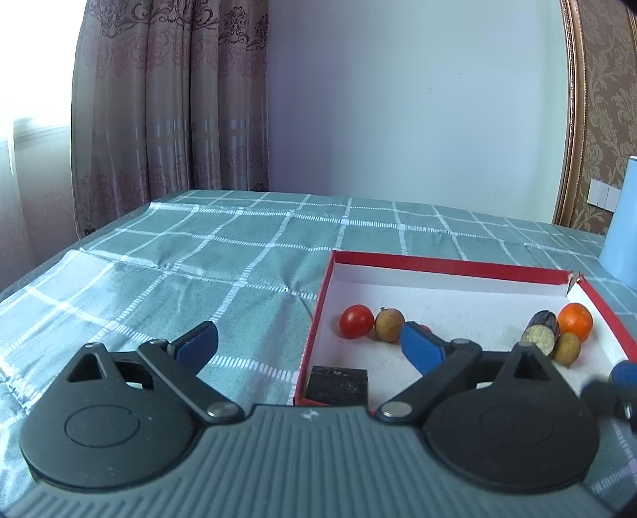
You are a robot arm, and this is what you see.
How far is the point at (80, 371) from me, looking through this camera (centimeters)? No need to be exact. That's 7 cm.
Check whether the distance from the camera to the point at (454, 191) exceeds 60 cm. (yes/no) yes
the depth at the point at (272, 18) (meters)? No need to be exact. I'd say 1.02 m.
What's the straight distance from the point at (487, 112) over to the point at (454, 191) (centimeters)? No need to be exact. The distance is about 34 cm.
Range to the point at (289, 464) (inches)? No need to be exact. Its depth is about 2 in.
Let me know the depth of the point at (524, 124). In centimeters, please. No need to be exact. 80 cm from the camera.
